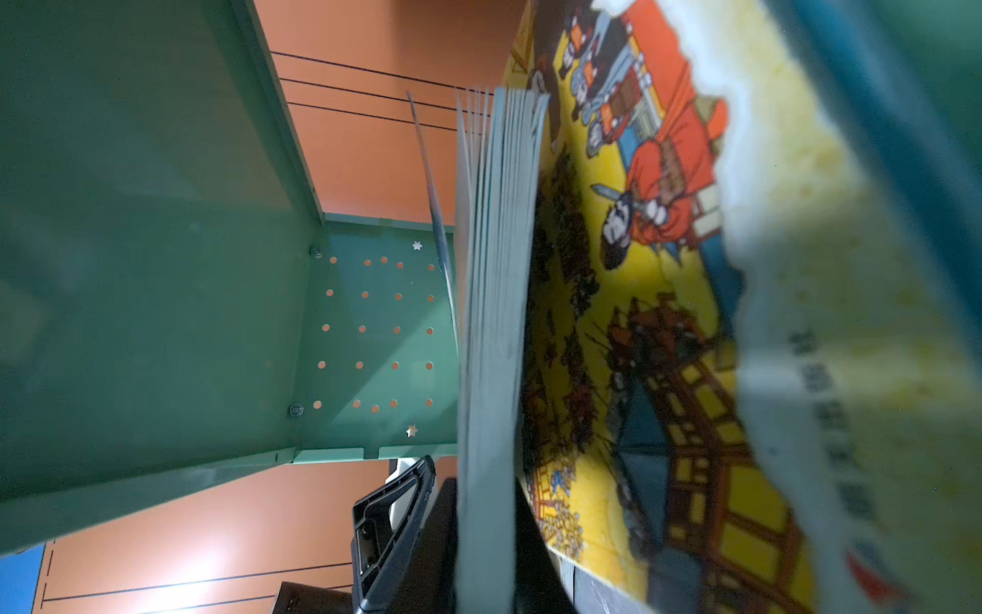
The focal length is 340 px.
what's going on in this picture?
a close-up, sideways view of an illustrated book with its page edges showing, next to a green metal shelf or rack with a panel full of holes, with an orange surface behind it.
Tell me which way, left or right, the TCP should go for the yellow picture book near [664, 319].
Right
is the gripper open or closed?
can't tell, the fingers aren't clearly visible
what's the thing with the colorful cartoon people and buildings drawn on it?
an illustrated book
